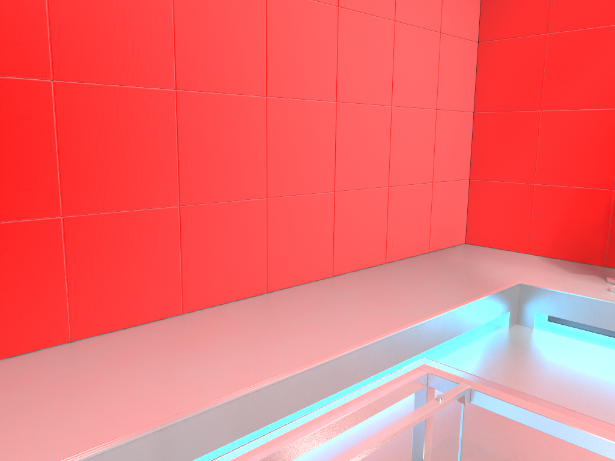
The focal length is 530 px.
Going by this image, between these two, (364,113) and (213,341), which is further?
(364,113)

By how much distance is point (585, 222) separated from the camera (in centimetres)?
350

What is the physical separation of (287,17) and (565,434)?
2.39 meters

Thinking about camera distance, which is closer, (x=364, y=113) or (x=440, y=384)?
(x=440, y=384)

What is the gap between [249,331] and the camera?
2244 mm

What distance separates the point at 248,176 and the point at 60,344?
1.11 meters

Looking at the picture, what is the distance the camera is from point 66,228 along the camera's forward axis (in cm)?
203

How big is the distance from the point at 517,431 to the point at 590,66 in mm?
3344

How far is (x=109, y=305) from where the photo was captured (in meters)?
2.19

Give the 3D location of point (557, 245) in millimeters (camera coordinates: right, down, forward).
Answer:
(1708, 101, 3645)

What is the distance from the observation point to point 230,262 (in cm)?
259

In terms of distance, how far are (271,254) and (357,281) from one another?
1.84ft

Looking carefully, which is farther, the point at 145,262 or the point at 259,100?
the point at 259,100

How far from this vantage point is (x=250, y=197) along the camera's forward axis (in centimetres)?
262

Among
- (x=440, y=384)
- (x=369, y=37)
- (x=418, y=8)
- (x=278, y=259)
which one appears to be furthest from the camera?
(x=418, y=8)

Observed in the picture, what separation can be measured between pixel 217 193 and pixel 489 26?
8.30ft

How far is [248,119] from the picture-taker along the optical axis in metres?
2.55

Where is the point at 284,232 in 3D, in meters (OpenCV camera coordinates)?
(-0.12, 0.01, 2.81)

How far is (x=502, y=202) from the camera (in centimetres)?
389

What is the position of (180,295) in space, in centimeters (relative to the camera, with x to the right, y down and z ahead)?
(-58, 30, 242)

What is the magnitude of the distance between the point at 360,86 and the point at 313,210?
0.78 meters

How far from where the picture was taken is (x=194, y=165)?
238 centimetres

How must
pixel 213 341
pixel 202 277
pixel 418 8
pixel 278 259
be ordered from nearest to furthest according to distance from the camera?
pixel 213 341 → pixel 202 277 → pixel 278 259 → pixel 418 8
